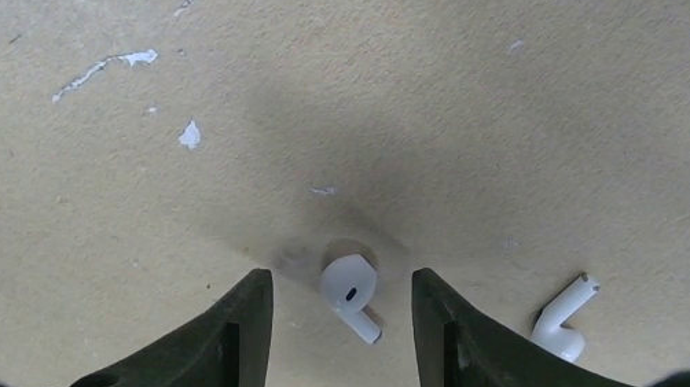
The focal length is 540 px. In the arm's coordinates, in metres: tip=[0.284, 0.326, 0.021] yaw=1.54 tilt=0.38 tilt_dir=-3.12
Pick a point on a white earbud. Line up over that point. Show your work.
White earbud: at (351, 276)
Going straight down, the gripper lands at: (342, 270)
Gap right in the image ≈ 0.003 m
Gap up in the image ≈ -0.001 m
Image right, in the arm's axes = (cos(yaw), sin(yaw)) = (cos(1.54), sin(1.54)) = (0.031, 1.000)
Image up, in the arm's axes = (-sin(yaw), cos(yaw)) = (-1.000, 0.031)
Move = gap right × image right + gap up × image up = 0.003 × (0.031, 1.000) + (-0.001) × (-1.000, 0.031) = (0.001, 0.003) m
Target = tip + move = (0.284, 0.326) + (0.001, 0.003) = (0.285, 0.329) m
Length of the move = √(0.001² + 0.003²) = 0.003 m
Already lined up (within 0.02 m)? 0.003 < 0.02, so yes
